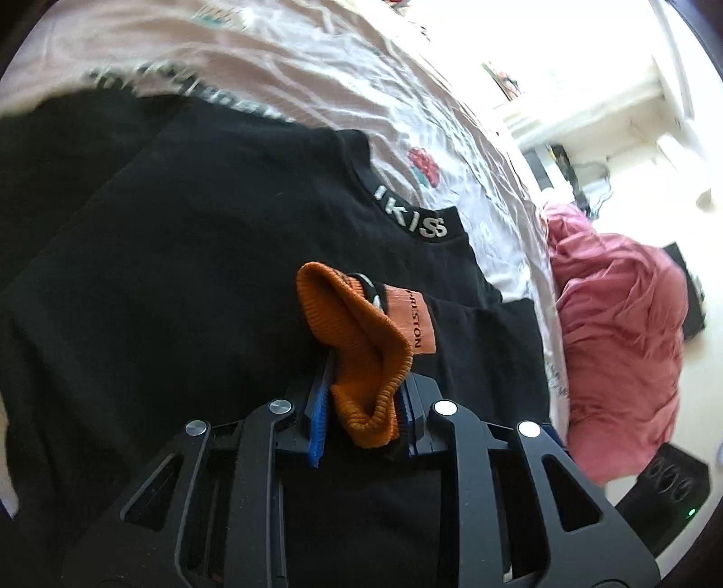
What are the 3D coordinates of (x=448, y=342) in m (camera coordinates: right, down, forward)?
(0.066, 0.040, 0.201)

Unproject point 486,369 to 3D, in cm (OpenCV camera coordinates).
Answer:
(11.0, 7.1, 22.0)

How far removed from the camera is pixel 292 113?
0.172m

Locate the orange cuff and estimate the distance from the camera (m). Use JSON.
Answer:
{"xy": [361, 357], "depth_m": 0.109}

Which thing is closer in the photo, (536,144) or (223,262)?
(223,262)

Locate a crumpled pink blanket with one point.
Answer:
[619, 325]

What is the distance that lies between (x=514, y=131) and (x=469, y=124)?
243.0cm

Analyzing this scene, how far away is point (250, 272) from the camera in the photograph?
116 millimetres

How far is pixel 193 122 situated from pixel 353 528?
0.217 meters

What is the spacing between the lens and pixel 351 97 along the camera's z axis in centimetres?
22.6

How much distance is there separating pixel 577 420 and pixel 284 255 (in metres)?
0.774

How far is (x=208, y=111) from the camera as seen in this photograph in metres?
0.114

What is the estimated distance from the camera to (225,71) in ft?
0.437

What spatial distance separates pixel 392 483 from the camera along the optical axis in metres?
0.124

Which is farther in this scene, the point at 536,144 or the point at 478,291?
the point at 536,144

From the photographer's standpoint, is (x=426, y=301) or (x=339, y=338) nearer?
(x=339, y=338)

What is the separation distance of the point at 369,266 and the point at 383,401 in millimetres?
100

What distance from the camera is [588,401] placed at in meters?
0.482

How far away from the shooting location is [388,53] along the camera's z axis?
354 mm
